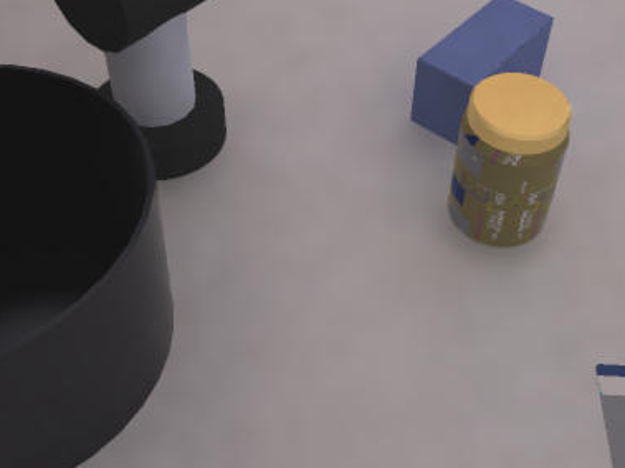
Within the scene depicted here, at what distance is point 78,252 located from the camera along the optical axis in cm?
53.9

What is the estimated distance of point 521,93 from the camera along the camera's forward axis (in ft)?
1.621

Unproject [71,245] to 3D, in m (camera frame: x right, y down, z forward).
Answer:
(-0.145, 0.006, 0.542)

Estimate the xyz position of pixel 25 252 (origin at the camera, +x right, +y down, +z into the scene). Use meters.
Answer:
(-0.171, 0.009, 0.539)

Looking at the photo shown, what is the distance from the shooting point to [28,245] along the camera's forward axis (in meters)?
0.542

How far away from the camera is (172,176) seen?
57.8 cm

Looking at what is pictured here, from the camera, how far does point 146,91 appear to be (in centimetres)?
54.4

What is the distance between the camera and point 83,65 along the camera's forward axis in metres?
0.662

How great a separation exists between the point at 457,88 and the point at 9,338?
315mm

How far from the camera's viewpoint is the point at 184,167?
0.576m

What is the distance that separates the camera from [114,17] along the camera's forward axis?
48.0cm

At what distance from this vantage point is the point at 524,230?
0.529 m

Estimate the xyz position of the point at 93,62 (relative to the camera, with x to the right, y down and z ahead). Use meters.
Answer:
(-0.166, -0.133, 0.665)
